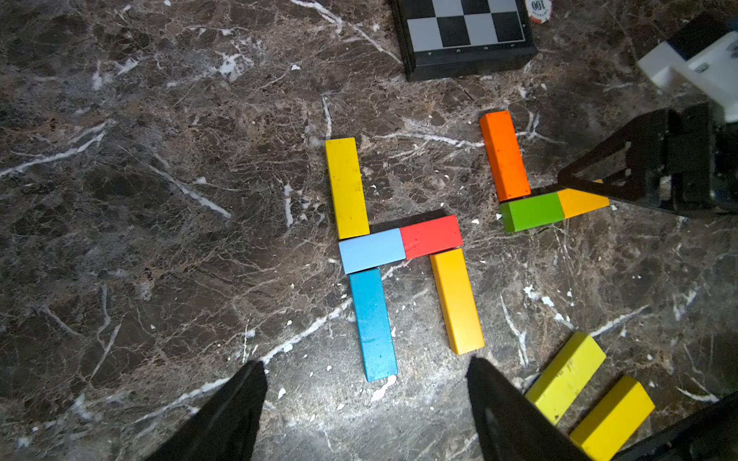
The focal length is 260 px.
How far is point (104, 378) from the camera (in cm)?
21.4
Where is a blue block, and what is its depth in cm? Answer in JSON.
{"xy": [373, 319], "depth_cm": 23.5}
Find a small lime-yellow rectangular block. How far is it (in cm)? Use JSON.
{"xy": [554, 391], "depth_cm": 25.3}
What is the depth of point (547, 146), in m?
0.301
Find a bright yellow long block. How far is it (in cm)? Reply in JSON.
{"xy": [349, 205], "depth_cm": 24.5}
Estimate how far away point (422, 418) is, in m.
0.246
